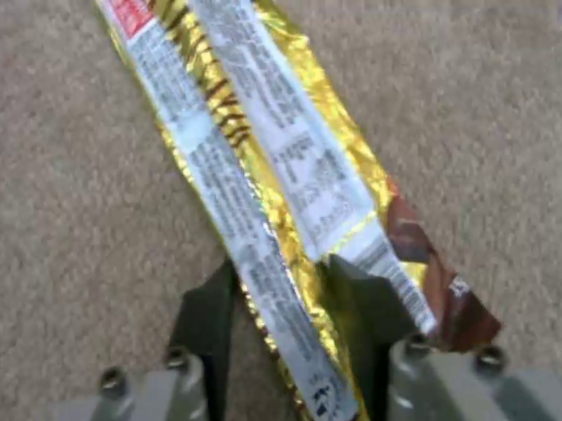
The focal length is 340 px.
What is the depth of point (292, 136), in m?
0.14
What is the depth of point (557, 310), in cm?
13.1
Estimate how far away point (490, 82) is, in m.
0.15
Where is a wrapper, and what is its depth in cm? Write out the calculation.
Location: (286, 177)
Edges: (225, 247), (382, 168)
Span in the image = √((382 − 225)² + (247 − 168)²) = 176 px
Physical span ≈ 6.4 cm
Distance from the camera = focal length × physical span / span in the image = 340 × 6.4 / 176 = 12.4 cm
